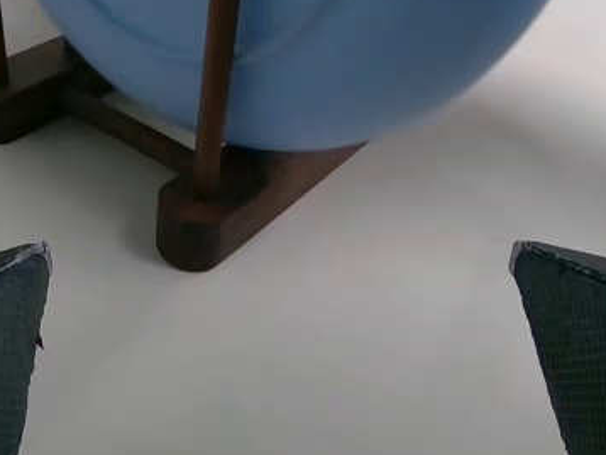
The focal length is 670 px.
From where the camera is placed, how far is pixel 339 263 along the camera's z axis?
0.210 m

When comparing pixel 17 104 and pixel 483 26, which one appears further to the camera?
pixel 17 104

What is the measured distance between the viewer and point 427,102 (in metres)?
0.183

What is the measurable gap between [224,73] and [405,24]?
0.047 metres

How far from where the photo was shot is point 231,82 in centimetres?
18.2

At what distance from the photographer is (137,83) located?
20.8cm

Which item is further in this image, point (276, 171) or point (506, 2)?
point (276, 171)

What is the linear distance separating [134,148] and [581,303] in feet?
0.563

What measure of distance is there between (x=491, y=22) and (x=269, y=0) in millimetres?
52

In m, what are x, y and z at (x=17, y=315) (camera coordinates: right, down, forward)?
(-0.037, 0.012, 0.085)

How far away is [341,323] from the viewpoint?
0.190 metres

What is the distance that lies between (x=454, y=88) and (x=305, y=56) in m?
0.041

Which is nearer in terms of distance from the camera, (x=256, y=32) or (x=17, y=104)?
(x=256, y=32)

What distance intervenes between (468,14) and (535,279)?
7.9 cm

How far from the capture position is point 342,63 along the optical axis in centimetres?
16.8

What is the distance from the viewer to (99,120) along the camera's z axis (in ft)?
0.764

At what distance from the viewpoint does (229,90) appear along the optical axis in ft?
0.588

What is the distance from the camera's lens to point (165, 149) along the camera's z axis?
22.0 cm

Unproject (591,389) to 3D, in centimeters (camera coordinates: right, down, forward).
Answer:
(3.5, 2.0, 8.7)

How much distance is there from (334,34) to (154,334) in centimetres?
8.8

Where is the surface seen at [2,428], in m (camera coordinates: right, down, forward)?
(-0.036, 0.024, 0.077)
